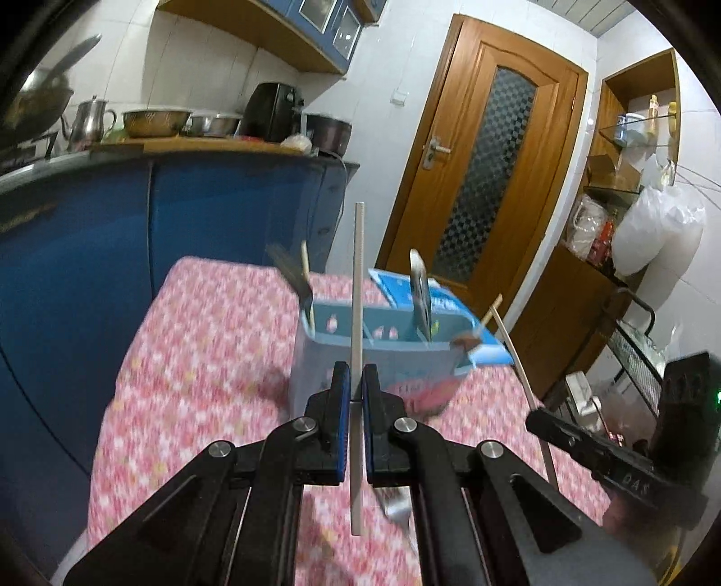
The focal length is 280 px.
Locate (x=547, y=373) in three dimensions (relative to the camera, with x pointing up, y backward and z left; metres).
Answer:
(-0.325, -0.999, -0.837)

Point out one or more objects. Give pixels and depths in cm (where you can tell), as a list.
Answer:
- pale chopstick (358, 271)
- light blue utensil box (316, 361): 20.9 cm

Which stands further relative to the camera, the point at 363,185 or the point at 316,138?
the point at 363,185

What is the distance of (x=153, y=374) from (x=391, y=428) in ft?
0.901

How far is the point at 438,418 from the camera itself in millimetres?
296

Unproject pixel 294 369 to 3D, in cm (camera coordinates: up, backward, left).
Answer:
(-6.5, -24.9, 6.0)

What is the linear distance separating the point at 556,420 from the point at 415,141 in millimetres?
1504

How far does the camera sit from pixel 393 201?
4.908 ft

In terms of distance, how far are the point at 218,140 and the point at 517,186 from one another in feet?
4.616

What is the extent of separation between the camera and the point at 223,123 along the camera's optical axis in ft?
2.470

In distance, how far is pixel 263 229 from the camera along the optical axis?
2.848 ft

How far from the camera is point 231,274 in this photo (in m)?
0.445

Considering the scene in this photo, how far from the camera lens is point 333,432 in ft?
0.255

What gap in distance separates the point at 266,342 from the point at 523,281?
156.7 centimetres

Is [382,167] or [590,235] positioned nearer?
[590,235]

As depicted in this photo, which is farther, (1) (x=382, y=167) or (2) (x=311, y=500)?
(1) (x=382, y=167)

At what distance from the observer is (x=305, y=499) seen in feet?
0.589

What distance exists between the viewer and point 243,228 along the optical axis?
752 mm
